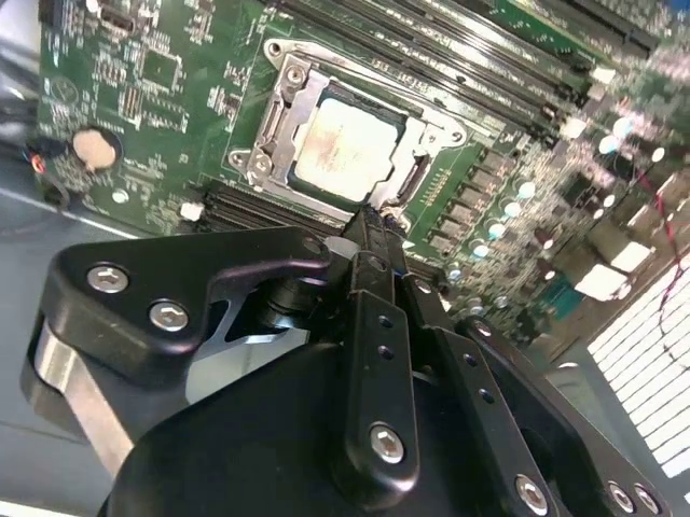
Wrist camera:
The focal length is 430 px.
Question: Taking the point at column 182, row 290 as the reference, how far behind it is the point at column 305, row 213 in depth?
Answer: 156 mm

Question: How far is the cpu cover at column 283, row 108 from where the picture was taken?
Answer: 197 mm

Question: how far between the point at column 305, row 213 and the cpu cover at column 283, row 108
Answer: 58 mm

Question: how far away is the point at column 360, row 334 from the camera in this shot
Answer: 83 mm

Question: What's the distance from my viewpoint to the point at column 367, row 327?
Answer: 86 mm

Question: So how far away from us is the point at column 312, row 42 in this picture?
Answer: 185 mm

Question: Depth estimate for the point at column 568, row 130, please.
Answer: 187 mm

